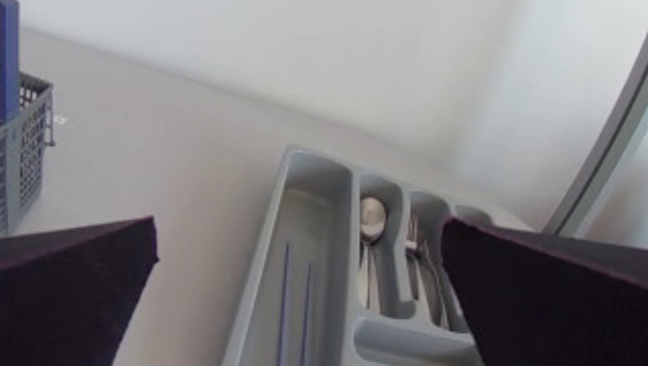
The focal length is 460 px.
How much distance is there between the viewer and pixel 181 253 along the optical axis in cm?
41.9

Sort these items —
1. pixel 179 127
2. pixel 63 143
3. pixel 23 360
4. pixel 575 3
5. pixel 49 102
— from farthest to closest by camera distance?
pixel 575 3
pixel 179 127
pixel 63 143
pixel 49 102
pixel 23 360

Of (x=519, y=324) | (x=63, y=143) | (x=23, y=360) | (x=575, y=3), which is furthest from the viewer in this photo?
(x=575, y=3)

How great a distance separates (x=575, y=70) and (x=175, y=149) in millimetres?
763

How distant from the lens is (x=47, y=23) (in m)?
0.708

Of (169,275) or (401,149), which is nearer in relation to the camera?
(169,275)

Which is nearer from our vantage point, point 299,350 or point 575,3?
point 299,350

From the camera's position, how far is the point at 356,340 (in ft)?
1.230

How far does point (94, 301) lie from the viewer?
7.3cm

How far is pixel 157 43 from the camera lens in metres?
0.747

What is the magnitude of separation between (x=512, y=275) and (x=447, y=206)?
50.2 centimetres

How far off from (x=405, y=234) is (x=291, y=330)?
0.612ft

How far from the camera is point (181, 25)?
2.405 feet

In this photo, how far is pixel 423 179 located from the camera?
0.750 metres

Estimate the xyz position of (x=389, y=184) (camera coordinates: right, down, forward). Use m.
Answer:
(0.079, 0.002, 0.564)

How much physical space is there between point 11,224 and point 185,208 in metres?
0.189

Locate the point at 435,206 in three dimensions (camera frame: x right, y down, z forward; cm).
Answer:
(14.0, 3.2, 57.1)

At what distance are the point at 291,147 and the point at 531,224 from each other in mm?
710

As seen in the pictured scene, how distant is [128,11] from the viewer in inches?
28.03

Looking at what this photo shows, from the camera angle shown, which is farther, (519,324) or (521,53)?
(521,53)

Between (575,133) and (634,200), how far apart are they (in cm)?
29.8

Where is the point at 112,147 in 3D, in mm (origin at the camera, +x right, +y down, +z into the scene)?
(-253, -37, 514)

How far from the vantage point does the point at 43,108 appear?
0.341 meters
